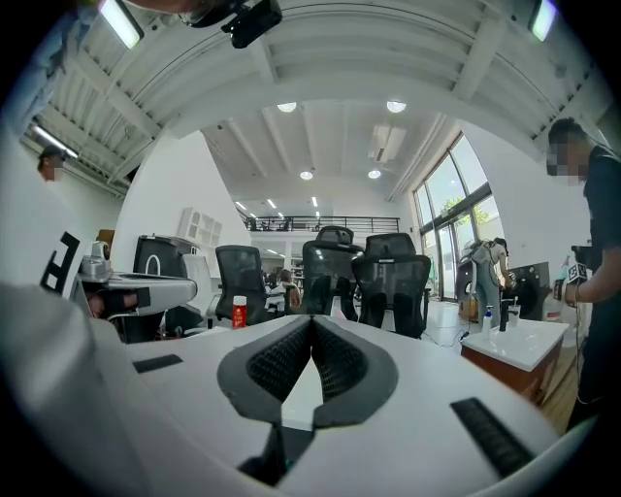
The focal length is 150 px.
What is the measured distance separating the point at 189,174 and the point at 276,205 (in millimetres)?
4067

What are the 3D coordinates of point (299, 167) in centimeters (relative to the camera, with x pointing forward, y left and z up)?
(598.5, 51.5, 338.0)

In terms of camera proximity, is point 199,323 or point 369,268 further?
point 199,323

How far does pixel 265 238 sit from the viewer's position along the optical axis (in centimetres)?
637.9

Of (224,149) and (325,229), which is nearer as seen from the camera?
(325,229)

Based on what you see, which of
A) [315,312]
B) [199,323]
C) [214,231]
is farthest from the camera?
[214,231]

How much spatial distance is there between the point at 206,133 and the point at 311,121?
12.937 ft

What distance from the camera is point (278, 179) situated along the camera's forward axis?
6230 mm

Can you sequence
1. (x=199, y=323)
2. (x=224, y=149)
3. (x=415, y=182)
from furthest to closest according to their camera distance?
(x=224, y=149), (x=415, y=182), (x=199, y=323)

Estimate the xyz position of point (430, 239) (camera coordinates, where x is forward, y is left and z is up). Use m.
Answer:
(4.118, -4.011, 0.166)

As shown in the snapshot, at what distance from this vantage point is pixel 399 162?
4389 millimetres

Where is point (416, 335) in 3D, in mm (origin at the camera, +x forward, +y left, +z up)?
(781, -729, -630)

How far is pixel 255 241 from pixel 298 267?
2283mm

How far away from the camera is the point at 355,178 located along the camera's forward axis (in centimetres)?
585.1

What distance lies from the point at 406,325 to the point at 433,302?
427.8 centimetres

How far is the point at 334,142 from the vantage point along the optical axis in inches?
176.07

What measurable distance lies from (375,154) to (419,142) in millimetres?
1437

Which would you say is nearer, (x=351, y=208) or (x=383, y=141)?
(x=383, y=141)

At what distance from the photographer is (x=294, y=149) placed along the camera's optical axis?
507.7cm

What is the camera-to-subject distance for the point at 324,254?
99.9 centimetres

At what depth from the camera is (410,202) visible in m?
4.790

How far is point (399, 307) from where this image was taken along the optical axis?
0.870m

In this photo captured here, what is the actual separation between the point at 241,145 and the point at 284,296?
6.010 meters
